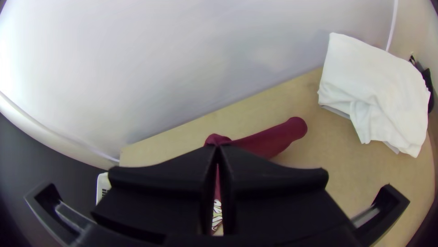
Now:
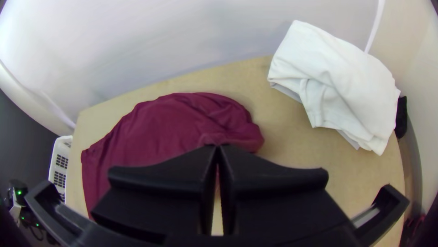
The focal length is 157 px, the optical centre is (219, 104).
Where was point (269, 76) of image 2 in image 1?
[320, 101]
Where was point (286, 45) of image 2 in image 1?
[331, 66]
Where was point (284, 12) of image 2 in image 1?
[316, 21]
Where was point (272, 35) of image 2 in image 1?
[307, 47]
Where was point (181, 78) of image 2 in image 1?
[228, 107]
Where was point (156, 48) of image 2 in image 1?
[194, 79]
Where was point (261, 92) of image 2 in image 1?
[312, 114]
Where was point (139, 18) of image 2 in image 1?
[170, 54]
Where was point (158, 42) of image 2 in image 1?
[196, 73]
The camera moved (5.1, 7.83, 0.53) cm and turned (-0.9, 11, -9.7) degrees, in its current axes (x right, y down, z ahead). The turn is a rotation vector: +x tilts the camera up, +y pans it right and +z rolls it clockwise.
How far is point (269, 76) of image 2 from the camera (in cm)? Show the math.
In image 1: (320, 101)
Lens distortion: too large to triangulate
Depth ≈ 31.6 cm
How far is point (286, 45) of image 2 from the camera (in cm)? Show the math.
In image 1: (331, 66)
Lens distortion: too large to triangulate
Depth ≈ 29.7 cm
